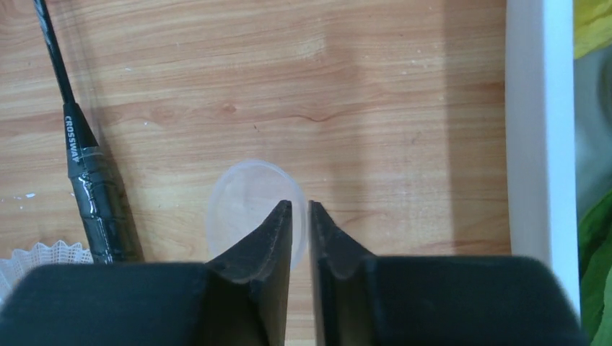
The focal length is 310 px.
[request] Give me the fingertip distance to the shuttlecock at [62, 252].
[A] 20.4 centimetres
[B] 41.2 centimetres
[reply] [A]
